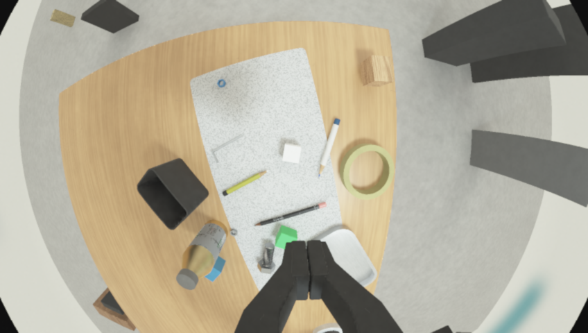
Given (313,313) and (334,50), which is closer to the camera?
(334,50)

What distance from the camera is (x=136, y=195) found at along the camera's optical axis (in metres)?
0.336

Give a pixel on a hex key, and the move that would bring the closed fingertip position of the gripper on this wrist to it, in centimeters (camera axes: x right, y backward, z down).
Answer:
(224, 145), offset (-12.4, -20.6, -8.8)

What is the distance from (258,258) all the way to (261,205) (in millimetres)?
121

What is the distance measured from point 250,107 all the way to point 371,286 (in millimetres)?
483

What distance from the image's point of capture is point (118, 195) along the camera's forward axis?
1.096 feet

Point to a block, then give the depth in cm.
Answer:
(285, 236), 33.0 cm

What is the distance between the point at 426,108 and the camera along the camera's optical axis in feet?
3.727

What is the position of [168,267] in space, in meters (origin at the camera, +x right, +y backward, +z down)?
(-0.303, -0.376, 0.244)

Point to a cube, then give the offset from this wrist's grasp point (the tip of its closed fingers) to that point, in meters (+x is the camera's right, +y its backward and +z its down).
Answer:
(291,152), offset (-0.011, -0.192, -0.074)

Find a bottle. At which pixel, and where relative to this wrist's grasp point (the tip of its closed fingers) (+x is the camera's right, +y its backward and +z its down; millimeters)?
[202,254], offset (-141, -137, 75)

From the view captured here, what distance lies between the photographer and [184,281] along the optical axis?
21.1 centimetres

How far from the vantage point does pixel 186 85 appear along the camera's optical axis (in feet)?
0.982

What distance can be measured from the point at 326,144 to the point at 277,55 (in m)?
0.172

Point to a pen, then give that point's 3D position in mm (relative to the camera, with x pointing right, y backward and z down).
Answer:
(329, 144), at (58, -321, -36)

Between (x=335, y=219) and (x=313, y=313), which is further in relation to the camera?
(x=313, y=313)

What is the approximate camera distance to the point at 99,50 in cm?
90.7

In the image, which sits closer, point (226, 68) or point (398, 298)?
point (226, 68)

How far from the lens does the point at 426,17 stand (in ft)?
3.234

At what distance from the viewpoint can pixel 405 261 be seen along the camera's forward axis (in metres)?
1.393

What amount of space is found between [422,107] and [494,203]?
152.0 cm

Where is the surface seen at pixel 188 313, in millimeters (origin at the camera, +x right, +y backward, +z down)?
(-309, -415, 430)

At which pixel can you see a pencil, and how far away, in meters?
(292, 214), 0.345 meters
